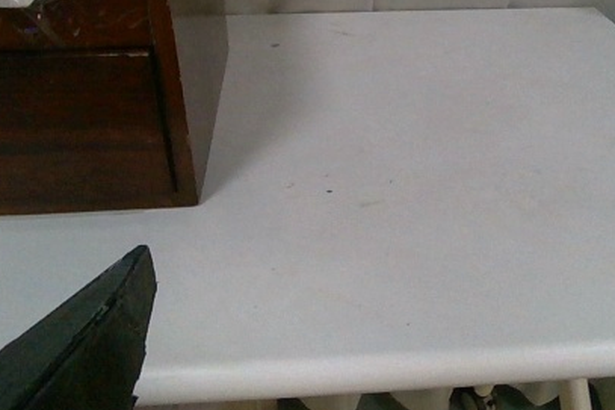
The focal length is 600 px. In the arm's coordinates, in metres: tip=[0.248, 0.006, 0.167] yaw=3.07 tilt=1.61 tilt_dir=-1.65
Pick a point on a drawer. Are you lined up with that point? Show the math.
Drawer: at (12, 132)
Going straight down, the gripper lands: below the image
Gap right in the image ~ -0.206 m
Gap up in the image ~ 0.237 m
Image right, in the arm's axes = (cos(yaw), sin(yaw)) = (cos(3.07), sin(3.07)) = (-0.997, 0.072)
Image up, in the arm's axes = (-sin(yaw), cos(yaw)) = (-0.072, -0.997)
Move = gap right * image right + gap up * image up = -0.206 * (-0.997, 0.072) + 0.237 * (-0.072, -0.997) = (0.188, -0.251) m
Target = tip + move = (0.248, 0.006) + (0.188, -0.251) = (0.436, -0.245) m
Length of the move = sqrt(0.188**2 + (-0.251)**2) = 0.314 m
Lined up (within 0.02 m)? 0.314 >= 0.02, so no
